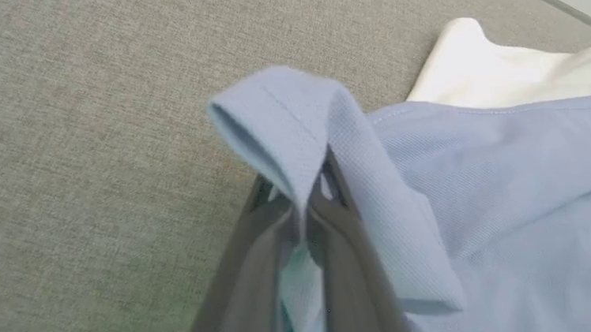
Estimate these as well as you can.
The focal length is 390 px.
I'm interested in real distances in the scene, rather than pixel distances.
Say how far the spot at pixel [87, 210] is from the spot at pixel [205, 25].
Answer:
102 millimeters.
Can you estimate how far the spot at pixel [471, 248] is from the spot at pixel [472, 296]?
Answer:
21 millimeters.
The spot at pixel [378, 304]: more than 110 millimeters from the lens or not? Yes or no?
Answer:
No.
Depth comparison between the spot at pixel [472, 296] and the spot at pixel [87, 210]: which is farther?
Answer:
The spot at pixel [472, 296].
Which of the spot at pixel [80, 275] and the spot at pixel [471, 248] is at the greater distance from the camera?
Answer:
The spot at pixel [471, 248].
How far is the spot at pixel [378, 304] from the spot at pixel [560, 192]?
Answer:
188 millimeters.
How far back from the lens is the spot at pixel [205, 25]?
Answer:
184 millimeters.
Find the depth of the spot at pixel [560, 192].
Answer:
203 millimeters.
